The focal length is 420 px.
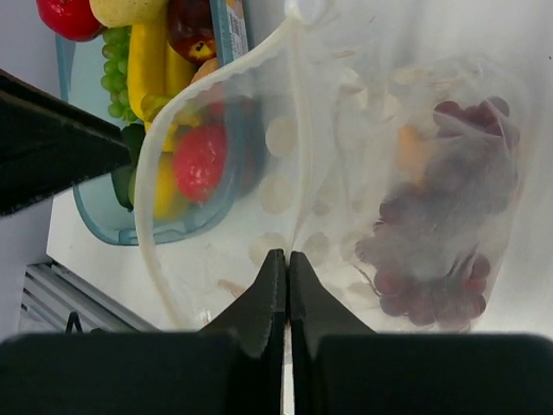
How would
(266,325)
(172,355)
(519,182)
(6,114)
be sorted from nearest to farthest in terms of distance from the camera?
(172,355)
(266,325)
(6,114)
(519,182)

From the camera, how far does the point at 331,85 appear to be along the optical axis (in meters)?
0.400

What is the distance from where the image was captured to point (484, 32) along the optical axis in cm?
31.6

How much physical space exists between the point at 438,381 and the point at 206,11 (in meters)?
0.417

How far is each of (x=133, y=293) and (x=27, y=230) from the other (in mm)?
272

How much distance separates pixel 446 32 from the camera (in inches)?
13.07

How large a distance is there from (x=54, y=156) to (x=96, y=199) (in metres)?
0.289

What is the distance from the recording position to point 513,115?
0.306 m

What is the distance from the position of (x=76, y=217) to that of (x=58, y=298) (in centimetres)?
13.9

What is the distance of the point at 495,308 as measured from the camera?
1.031ft

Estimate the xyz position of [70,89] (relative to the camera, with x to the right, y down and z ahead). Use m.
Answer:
(-0.247, -0.141, 0.504)

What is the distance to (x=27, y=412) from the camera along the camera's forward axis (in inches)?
1.23

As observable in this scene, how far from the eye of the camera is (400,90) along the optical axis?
354 millimetres

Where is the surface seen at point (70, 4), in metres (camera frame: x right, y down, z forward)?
(-0.213, -0.210, 0.434)

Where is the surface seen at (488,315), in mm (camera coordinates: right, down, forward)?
(165, 84, 316)

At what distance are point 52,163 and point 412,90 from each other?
0.275m

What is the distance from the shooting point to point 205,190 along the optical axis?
1.318 ft

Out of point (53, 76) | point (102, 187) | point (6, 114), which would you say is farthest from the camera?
point (53, 76)

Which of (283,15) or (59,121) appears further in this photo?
(283,15)

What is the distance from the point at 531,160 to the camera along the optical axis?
300 millimetres

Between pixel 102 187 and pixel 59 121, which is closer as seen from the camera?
pixel 59 121

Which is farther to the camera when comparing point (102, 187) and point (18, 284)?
point (18, 284)

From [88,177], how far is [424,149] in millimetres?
251
